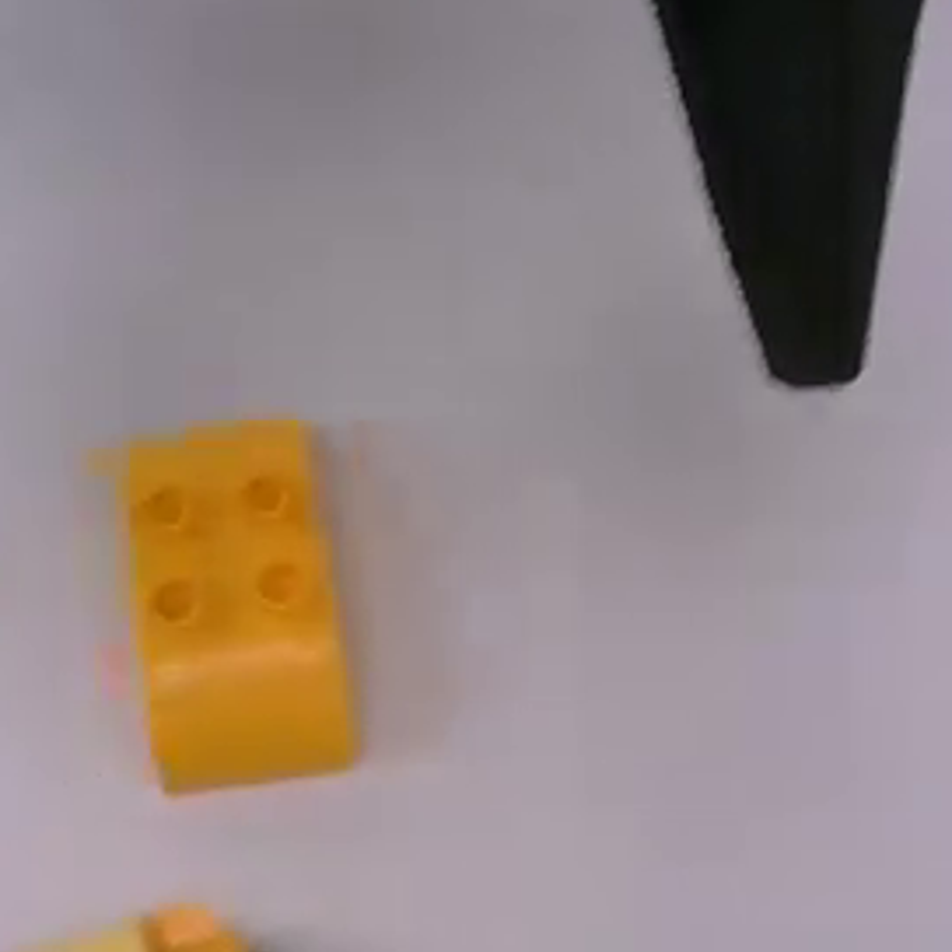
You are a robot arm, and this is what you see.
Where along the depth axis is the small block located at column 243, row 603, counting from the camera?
I'd estimate 21.2 centimetres.
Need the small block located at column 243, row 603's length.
I'd say 6.0 centimetres.
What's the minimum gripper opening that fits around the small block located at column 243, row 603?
roughly 3.2 centimetres
